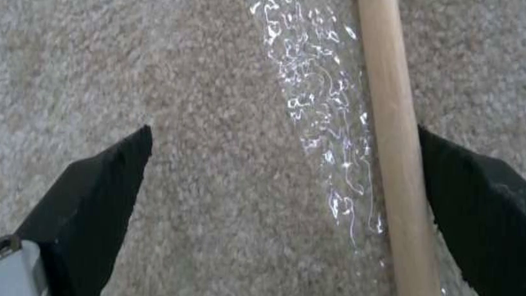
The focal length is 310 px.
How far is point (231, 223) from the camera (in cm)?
11.6
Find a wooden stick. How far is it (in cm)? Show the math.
Position in the image: (416, 274)
Edges: (375, 126), (415, 120)
Size in pixels = √((415 - 375)² + (126 - 120)²) = 40 px
Actual size ≈ 1.4 cm
Distance = focal length × actual size / size in pixels = 310 × 1.4 / 40 = 10.8 cm
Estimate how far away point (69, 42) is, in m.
0.13
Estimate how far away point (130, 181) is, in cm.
10.4
